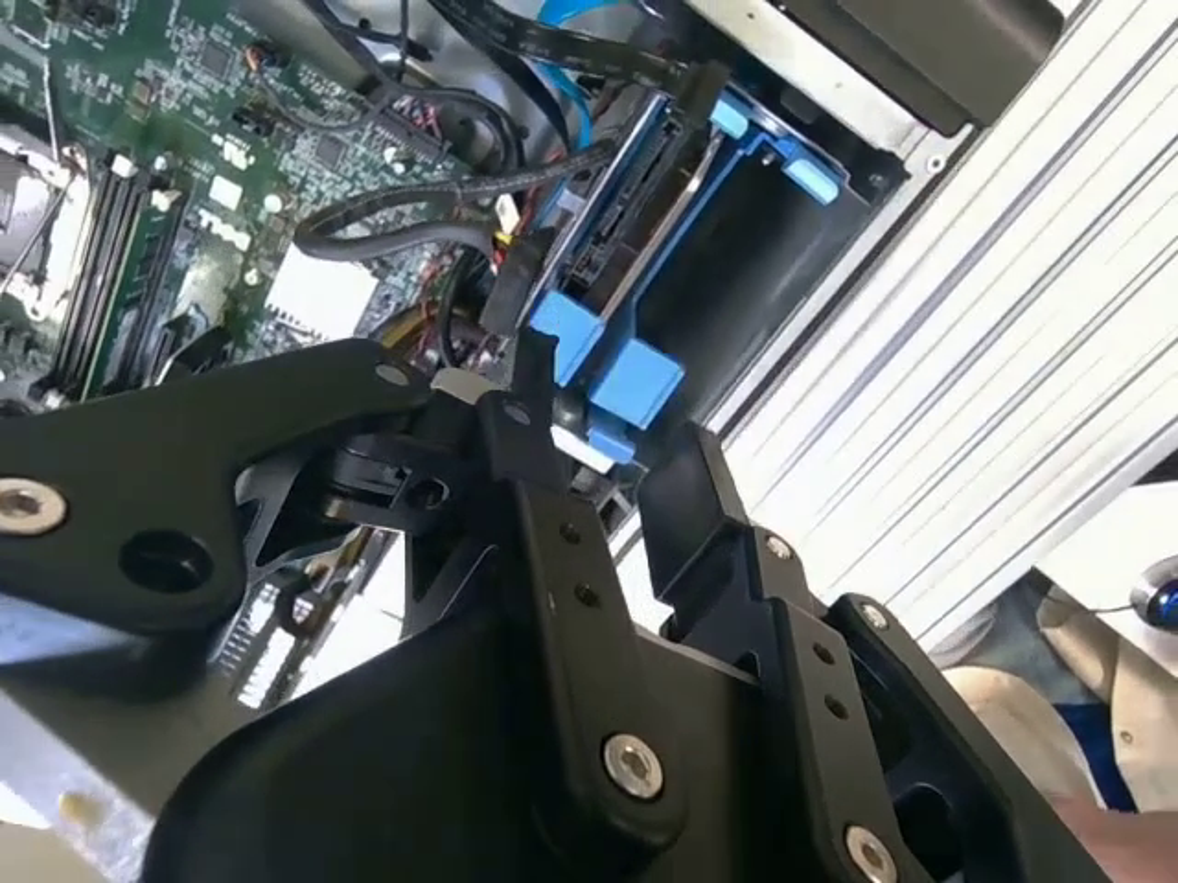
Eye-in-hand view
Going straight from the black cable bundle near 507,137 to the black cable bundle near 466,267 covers 2.8 inches.
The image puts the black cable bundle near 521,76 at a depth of 9.2 inches.
